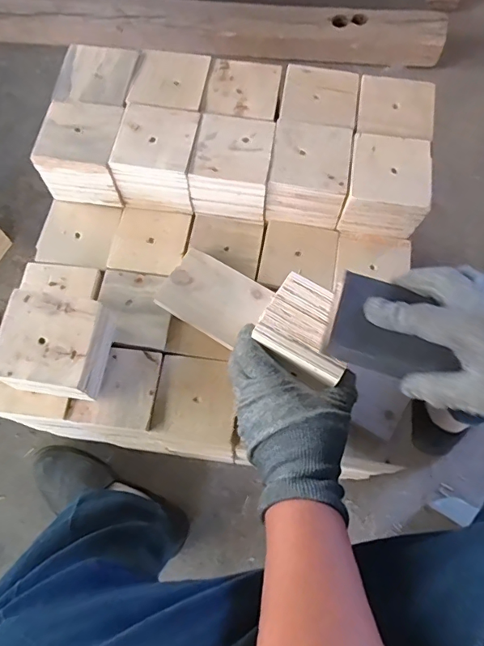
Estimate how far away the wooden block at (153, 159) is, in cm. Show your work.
Edge pixels: (153, 106), (153, 209)
Real size ~ 12.9 cm
Apparent size = 209 - 106 = 103 px
Focal length ~ 460 px
Depth = focal length * real size / apparent size = 460 * 12.9 / 103 = 57.6 cm
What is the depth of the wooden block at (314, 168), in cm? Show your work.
Edge pixels: (317, 124), (301, 224)
Real size ~ 12.5 cm
Apparent size = sqrt((317 - 301)**2 + (224 - 124)**2) = 101 px
Depth = focal length * real size / apparent size = 460 * 12.5 / 101 = 56.9 cm
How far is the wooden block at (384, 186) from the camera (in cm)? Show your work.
Edge pixels: (384, 135), (384, 236)
Real size ~ 12.2 cm
Apparent size = 236 - 135 = 101 px
Depth = focal length * real size / apparent size = 460 * 12.2 / 101 = 55.6 cm
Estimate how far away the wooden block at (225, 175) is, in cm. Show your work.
Edge pixels: (237, 117), (224, 217)
Real size ~ 12.5 cm
Apparent size = sqrt((237 - 224)**2 + (217 - 117)**2) = 101 px
Depth = focal length * real size / apparent size = 460 * 12.5 / 101 = 56.9 cm
